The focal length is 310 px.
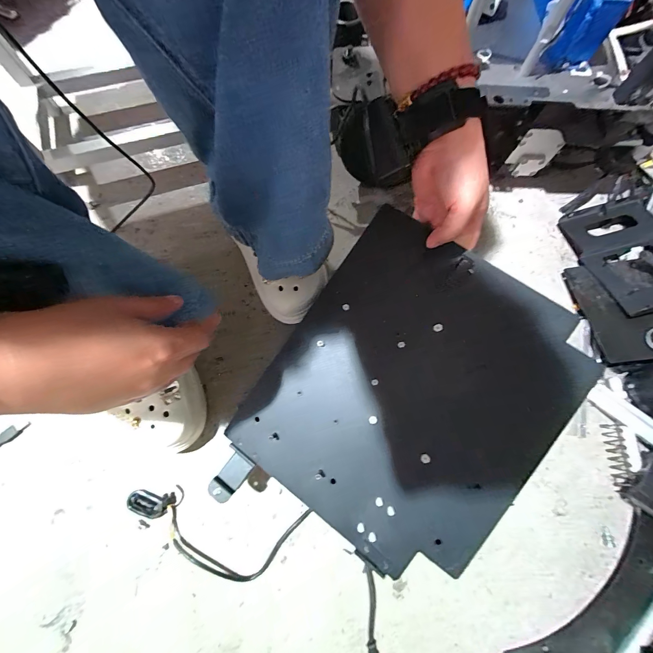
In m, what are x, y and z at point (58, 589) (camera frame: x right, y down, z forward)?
(-0.332, 0.326, 0.380)

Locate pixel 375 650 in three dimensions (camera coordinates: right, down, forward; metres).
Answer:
(0.058, 0.388, 0.368)

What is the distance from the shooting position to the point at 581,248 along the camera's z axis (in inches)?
21.07

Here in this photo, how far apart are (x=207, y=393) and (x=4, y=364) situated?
1.014ft

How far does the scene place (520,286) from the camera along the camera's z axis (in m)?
0.329

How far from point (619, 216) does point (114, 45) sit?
125.1 cm

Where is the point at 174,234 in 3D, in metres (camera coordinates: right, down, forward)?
(-0.261, -0.158, 0.527)

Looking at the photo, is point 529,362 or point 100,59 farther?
point 100,59

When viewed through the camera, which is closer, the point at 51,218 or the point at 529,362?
the point at 51,218

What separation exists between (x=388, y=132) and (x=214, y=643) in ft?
2.312

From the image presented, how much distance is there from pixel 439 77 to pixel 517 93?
26.6 cm

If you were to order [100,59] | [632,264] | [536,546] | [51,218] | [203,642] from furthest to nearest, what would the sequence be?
1. [100,59]
2. [632,264]
3. [536,546]
4. [203,642]
5. [51,218]

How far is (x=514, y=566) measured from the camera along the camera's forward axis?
0.401 meters

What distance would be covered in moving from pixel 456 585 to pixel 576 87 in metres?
0.684

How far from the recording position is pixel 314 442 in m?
0.346

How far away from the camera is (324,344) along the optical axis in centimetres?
35.3

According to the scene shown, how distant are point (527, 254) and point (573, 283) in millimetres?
87

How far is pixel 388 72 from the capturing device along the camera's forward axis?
276 millimetres

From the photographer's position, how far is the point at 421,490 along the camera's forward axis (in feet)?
1.052

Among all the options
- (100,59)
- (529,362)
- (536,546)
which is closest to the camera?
(529,362)

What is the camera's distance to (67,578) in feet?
1.268

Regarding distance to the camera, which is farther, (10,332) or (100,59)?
(100,59)

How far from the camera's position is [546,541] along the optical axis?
41.3 centimetres
